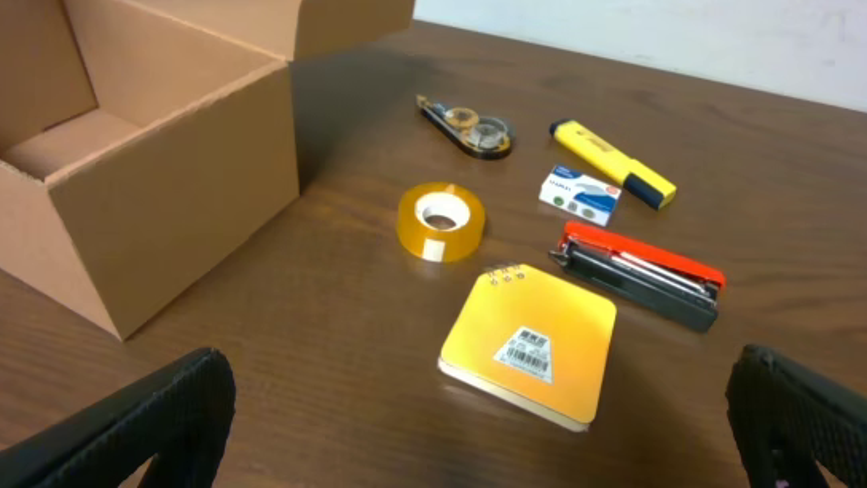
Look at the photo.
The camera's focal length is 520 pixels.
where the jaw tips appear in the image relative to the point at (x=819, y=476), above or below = Above.
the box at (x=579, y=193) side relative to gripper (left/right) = Right.
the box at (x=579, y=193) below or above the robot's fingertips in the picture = Above.
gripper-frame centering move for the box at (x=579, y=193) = 2.9 inches to the right, 3.1 inches down.
